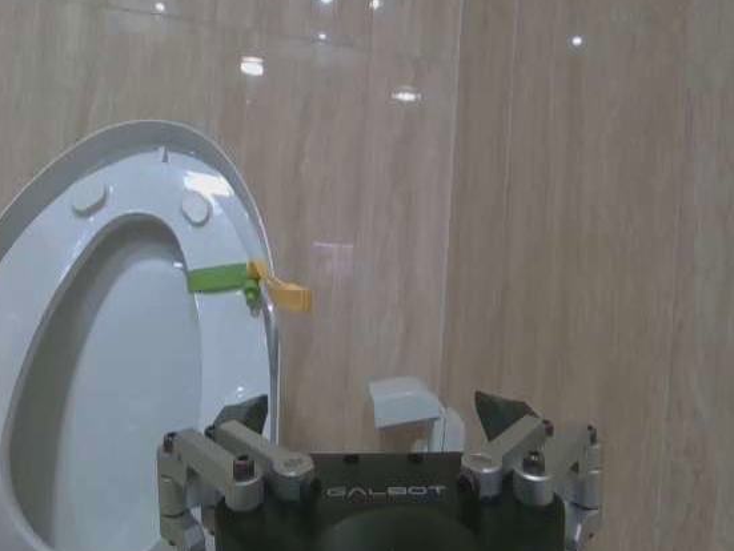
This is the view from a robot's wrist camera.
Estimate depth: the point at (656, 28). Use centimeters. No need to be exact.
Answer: 37
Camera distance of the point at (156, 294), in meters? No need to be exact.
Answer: 0.55
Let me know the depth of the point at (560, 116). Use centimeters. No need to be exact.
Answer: 52
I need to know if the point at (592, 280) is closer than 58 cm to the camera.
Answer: Yes.
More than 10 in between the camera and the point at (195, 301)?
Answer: Yes.
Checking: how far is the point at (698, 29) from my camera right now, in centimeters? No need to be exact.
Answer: 33
